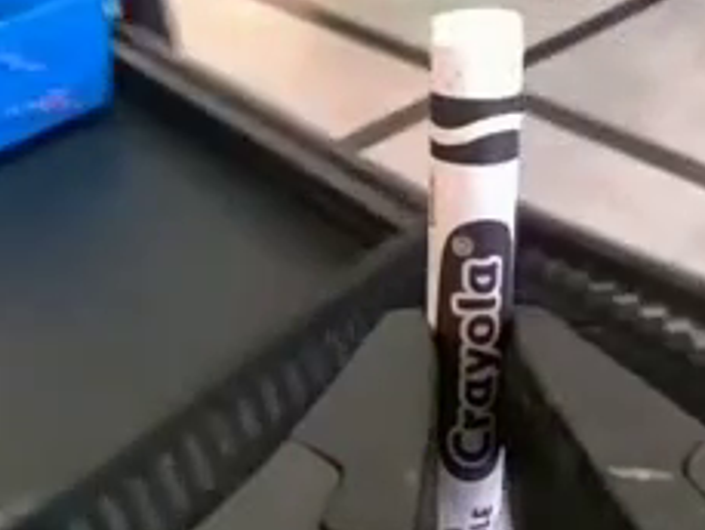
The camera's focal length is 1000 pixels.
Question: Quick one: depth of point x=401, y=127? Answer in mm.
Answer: 1969 millimeters.

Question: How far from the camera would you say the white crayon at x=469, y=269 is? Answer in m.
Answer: 0.098 meters.

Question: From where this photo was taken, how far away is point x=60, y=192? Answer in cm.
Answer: 37.9 centimeters.

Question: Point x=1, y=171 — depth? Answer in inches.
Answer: 15.7 inches.

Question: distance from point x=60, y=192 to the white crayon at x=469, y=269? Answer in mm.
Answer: 307 millimeters.

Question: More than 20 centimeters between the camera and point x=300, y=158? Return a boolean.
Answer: True

